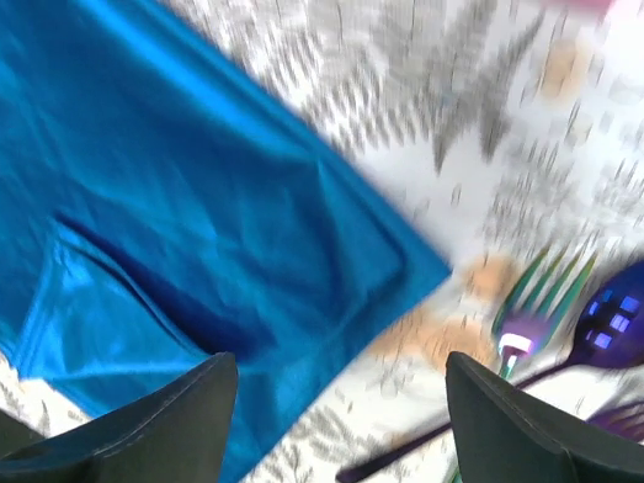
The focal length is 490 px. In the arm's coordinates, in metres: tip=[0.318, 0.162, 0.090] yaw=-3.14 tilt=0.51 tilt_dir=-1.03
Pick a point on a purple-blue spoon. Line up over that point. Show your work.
Purple-blue spoon: pixel (639, 308)
Where the gripper would land: (385, 280)
Error right in the image ≈ 0.098 m
Error up in the image ≈ 0.002 m
Image right, in the arm's axes = (cos(yaw), sin(yaw)) = (cos(-3.14), sin(-3.14)) = (-1.000, -0.002)
Image up, in the arm's axes = (-sin(yaw), cos(yaw)) = (0.002, -1.000)
Move = error right * image right + error up * image up = 0.098 * (-1.000, -0.002) + 0.002 * (0.002, -1.000) = (-0.098, -0.002) m
Goal = tip + move = (0.318, 0.162) + (-0.098, -0.002) = (0.220, 0.160) m
Length of the move = sqrt((-0.098)^2 + (-0.002)^2) = 0.098 m
Lined up before the move (within 0.02 m)? 0.098 >= 0.02, so no
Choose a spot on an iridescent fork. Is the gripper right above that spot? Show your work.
Iridescent fork: pixel (528, 314)
Where the gripper would land: (385, 280)
Error right in the image ≈ 0.061 m
Error up in the image ≈ -0.011 m
Image right, in the arm's axes = (cos(yaw), sin(yaw)) = (cos(-3.14), sin(-3.14)) = (-1.000, -0.002)
Image up, in the arm's axes = (-sin(yaw), cos(yaw)) = (0.002, -1.000)
Move = error right * image right + error up * image up = 0.061 * (-1.000, -0.002) + (-0.011) * (0.002, -1.000) = (-0.061, 0.011) m
Goal = tip + move = (0.318, 0.162) + (-0.061, 0.011) = (0.257, 0.173) m
Length of the move = sqrt((-0.061)^2 + 0.011^2) = 0.062 m
Lined up (within 0.02 m)? 0.062 >= 0.02, so no
